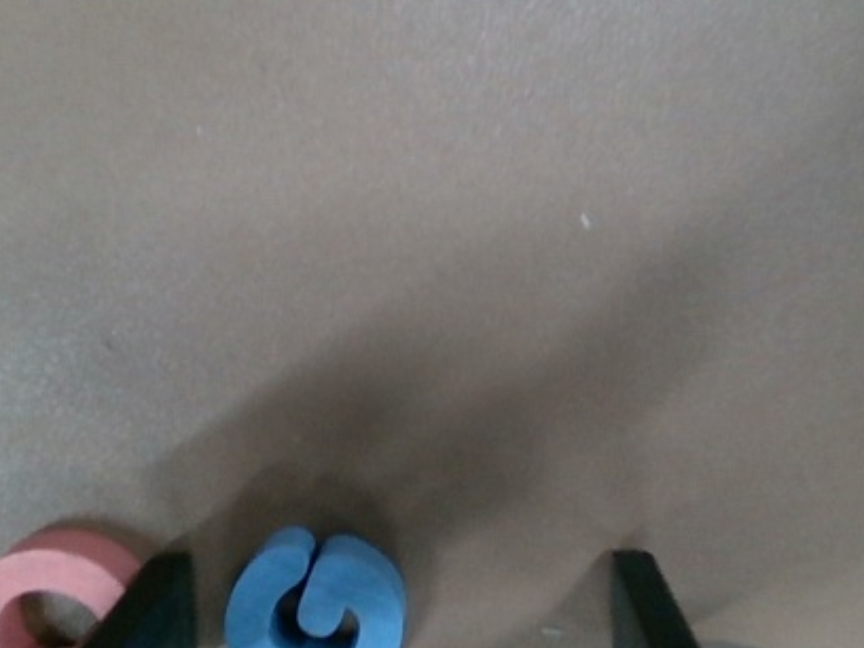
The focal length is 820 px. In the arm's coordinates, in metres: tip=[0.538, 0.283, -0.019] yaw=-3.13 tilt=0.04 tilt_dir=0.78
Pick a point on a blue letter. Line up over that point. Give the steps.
Blue letter: at (314, 619)
Where the gripper would land: (401, 577)
Error right in the image ~ -0.013 m
Error up in the image ~ 0.003 m
Image right, in the arm's axes = (cos(yaw), sin(yaw)) = (cos(-3.13), sin(-3.13)) = (-1.000, -0.012)
Image up, in the arm's axes = (-sin(yaw), cos(yaw)) = (0.012, -1.000)
Move = error right * image right + error up * image up = -0.013 * (-1.000, -0.012) + 0.003 * (0.012, -1.000) = (0.013, -0.003) m
New position = tip + move = (0.538, 0.283) + (0.013, -0.003) = (0.551, 0.280) m
Length of the move = sqrt(0.013**2 + (-0.003)**2) = 0.013 m
Lined up before the move (within 0.02 m)? 0.013 < 0.02, so yes
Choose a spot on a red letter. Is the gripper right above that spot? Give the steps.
Red letter: at (49, 602)
Where the gripper would land: (401, 577)
Error right in the image ~ -0.064 m
Error up in the image ~ 0.003 m
Image right, in the arm's axes = (cos(yaw), sin(yaw)) = (cos(-3.13), sin(-3.13)) = (-1.000, -0.012)
Image up, in the arm's axes = (-sin(yaw), cos(yaw)) = (0.012, -1.000)
Move = error right * image right + error up * image up = -0.064 * (-1.000, -0.012) + 0.003 * (0.012, -1.000) = (0.064, -0.002) m
New position = tip + move = (0.538, 0.283) + (0.064, -0.002) = (0.602, 0.281) m
Length of the move = sqrt(0.064**2 + (-0.002)**2) = 0.064 m
Lined up (within 0.02 m)? 0.064 >= 0.02, so no
